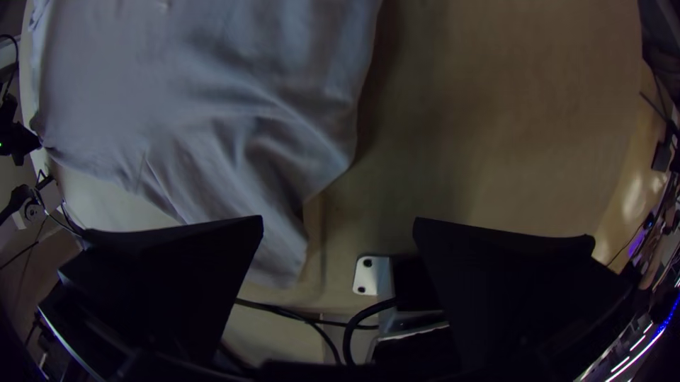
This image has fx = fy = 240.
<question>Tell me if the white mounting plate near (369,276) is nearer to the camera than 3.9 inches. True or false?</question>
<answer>False.</answer>
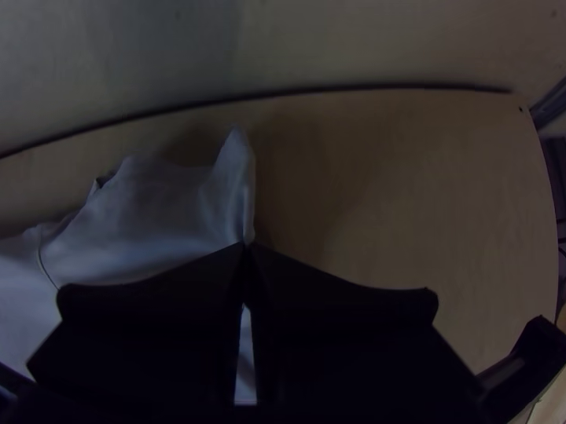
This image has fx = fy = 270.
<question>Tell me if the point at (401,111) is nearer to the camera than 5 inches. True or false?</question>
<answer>False.</answer>
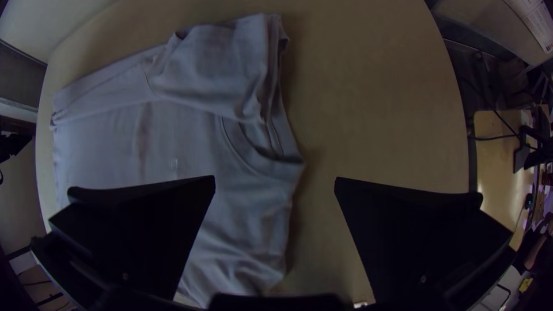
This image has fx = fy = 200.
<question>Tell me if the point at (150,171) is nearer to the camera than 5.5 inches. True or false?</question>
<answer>False.</answer>
